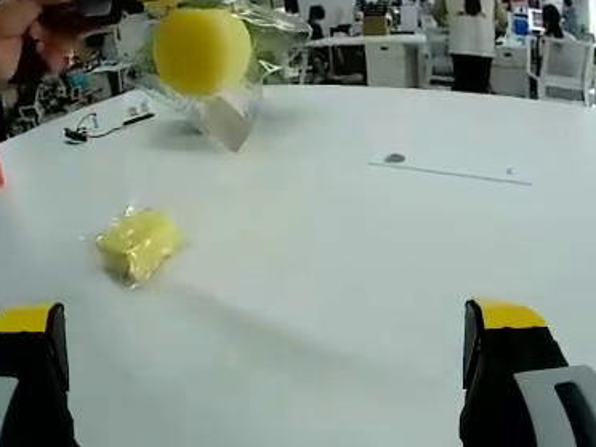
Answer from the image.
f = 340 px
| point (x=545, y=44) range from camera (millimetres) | 1714 |
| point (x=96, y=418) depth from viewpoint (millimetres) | 214 |
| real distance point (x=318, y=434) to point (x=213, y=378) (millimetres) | 100 |
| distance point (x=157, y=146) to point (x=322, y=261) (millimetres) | 579 |
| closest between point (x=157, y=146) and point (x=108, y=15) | point (x=108, y=15) |
